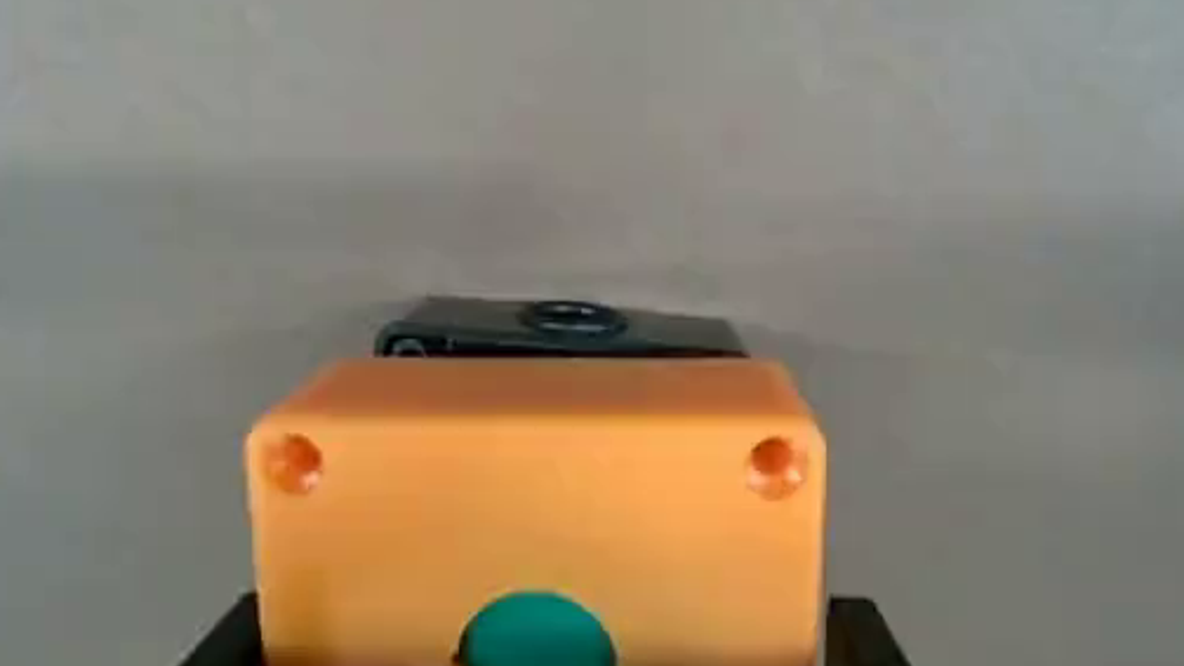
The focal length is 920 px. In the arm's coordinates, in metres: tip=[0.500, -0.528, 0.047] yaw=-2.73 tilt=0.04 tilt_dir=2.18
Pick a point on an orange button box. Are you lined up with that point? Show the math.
Orange button box: pixel (537, 608)
Spot straight below the gripper: (565, 610)
Gap right in the image ~ -0.002 m
Gap up in the image ~ 0.016 m
Image right, in the arm's axes = (cos(yaw), sin(yaw)) = (cos(-2.73), sin(-2.73)) = (-0.916, -0.400)
Image up, in the arm's axes = (-sin(yaw), cos(yaw)) = (0.400, -0.916)
Move = gap right * image right + gap up * image up = -0.002 * (-0.916, -0.400) + 0.016 * (0.400, -0.916) = (0.008, -0.014) m
Goal = tip + move = (0.500, -0.528) + (0.008, -0.014) = (0.508, -0.542) m
Distance to move = sqrt(0.008**2 + (-0.014)**2) = 0.016 m
Lined up (within 0.02 m)? 0.016 < 0.02, so yes
